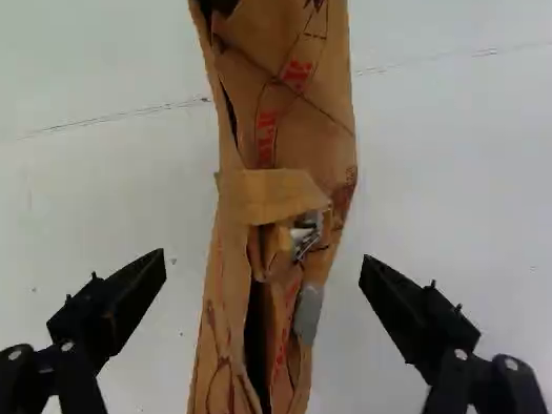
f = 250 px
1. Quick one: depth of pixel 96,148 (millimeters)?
453 millimeters
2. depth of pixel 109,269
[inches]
18.7 inches
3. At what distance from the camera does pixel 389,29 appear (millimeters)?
396 millimeters
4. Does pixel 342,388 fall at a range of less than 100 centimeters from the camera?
yep
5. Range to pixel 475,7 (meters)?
0.384 meters
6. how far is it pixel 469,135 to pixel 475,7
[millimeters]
194 millimeters
